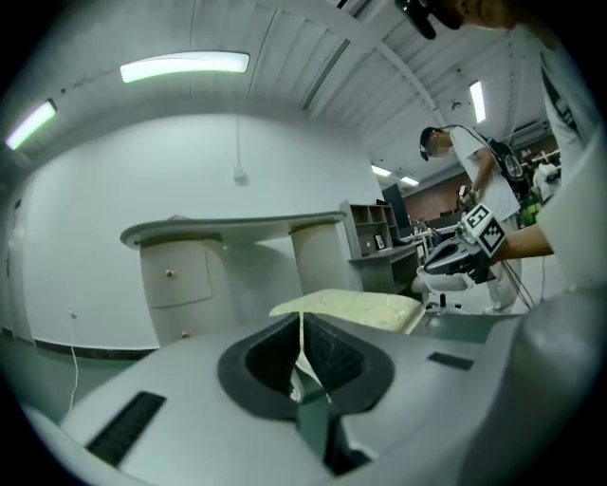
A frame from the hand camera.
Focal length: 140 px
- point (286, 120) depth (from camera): 142 cm
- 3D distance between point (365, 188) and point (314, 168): 80 cm
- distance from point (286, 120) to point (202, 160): 114 cm
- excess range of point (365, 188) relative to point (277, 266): 68 cm
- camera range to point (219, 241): 60 cm
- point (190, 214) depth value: 86 cm
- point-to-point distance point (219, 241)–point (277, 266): 56 cm
